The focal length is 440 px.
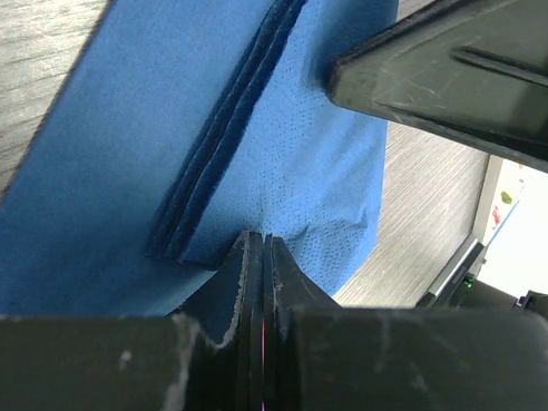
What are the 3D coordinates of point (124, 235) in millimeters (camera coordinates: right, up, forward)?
(-37, -7, 108)

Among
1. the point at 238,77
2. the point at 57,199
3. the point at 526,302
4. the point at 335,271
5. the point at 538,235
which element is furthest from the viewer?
the point at 538,235

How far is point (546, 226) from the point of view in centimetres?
73.5

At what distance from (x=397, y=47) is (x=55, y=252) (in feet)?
0.334

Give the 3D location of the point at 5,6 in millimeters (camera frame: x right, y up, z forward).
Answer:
(-46, 34, 72)

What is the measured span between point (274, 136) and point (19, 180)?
7.4 cm

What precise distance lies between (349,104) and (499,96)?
44 millimetres

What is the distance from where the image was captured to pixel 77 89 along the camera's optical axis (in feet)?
0.284

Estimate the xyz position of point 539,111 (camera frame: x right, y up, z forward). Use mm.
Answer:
(80, 28, 130)

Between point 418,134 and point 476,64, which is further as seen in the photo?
point 418,134

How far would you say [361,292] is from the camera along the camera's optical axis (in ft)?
0.901

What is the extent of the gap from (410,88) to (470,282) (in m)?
0.449

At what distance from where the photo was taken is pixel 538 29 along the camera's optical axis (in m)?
0.117

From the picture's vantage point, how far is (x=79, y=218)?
0.097 m

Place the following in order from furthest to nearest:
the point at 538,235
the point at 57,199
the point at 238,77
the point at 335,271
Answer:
the point at 538,235 → the point at 335,271 → the point at 238,77 → the point at 57,199

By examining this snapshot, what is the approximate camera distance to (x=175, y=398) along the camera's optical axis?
3.1 cm

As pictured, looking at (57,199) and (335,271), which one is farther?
(335,271)

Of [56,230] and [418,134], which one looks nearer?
[56,230]

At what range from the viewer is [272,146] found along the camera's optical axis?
0.449 feet

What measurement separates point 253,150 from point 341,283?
8.8 centimetres

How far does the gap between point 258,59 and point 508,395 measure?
0.347ft

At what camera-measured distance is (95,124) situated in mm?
92

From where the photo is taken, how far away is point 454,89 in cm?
12.6
